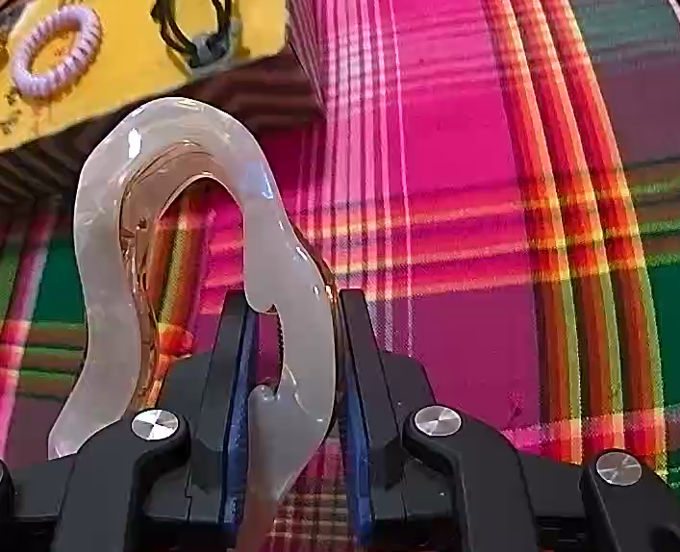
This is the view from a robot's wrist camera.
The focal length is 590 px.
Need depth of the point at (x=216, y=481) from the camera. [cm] 7.5 centimeters
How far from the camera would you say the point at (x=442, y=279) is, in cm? 15.6 centimeters
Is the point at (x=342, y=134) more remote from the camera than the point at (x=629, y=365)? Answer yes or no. yes
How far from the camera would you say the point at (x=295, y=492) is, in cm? 14.5 centimeters
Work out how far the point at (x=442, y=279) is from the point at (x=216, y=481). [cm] 9.5 centimeters
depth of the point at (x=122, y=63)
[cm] 22.4 centimeters
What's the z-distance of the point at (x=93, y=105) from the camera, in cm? 22.0 centimeters
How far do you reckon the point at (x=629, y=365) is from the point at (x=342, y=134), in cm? 11.0 centimeters
